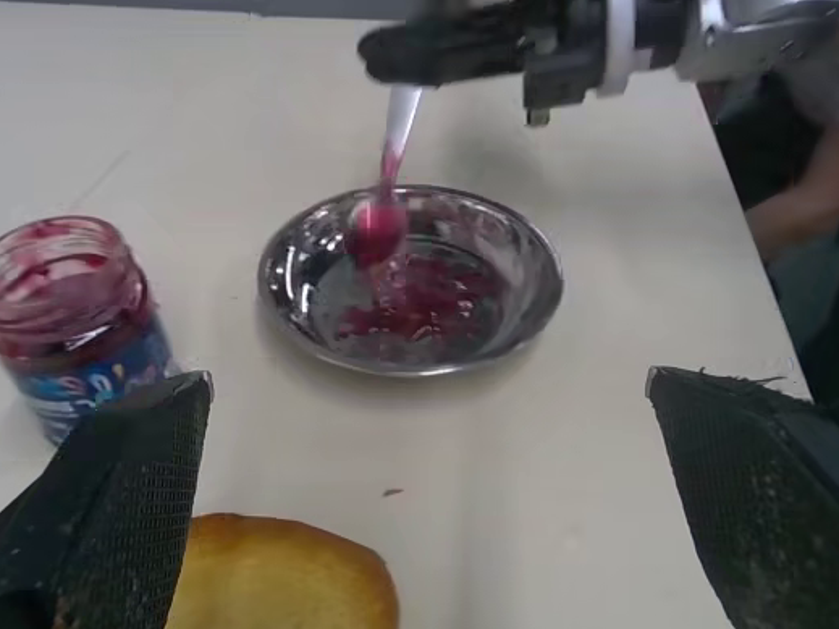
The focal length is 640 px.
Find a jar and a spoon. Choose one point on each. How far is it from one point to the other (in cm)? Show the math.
Jar: at (59, 290), depth ≈ 20.6 cm
Spoon: at (377, 230), depth ≈ 30.9 cm
Gap across the image ≈ 10.9 cm
Depth gap = 30.9 - 20.6 = 10.3 cm
Total distance = √(gap across the image² + depth gap²) = √(10.9² + 10.3²) = 15.0 cm
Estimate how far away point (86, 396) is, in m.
0.223
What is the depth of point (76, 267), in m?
0.213
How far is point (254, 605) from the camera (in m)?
0.186
